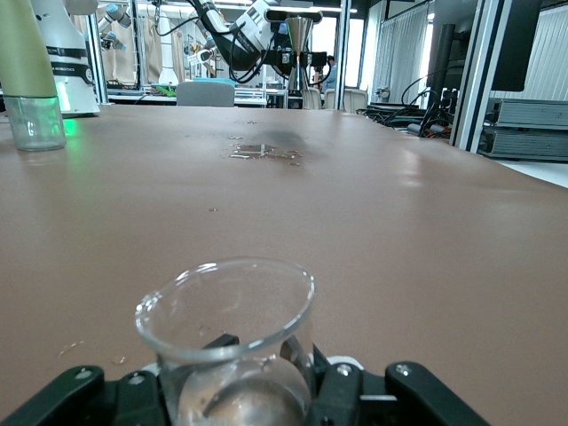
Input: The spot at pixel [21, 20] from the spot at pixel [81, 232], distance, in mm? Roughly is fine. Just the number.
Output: 434
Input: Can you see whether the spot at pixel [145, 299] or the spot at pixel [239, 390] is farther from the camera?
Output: spot at pixel [145, 299]
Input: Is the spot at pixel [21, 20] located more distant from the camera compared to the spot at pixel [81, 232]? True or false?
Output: true
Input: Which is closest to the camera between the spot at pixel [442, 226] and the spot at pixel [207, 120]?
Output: spot at pixel [442, 226]
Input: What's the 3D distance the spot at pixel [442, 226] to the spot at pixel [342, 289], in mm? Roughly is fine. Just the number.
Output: 156
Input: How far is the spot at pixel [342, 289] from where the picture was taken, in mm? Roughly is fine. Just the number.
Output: 216
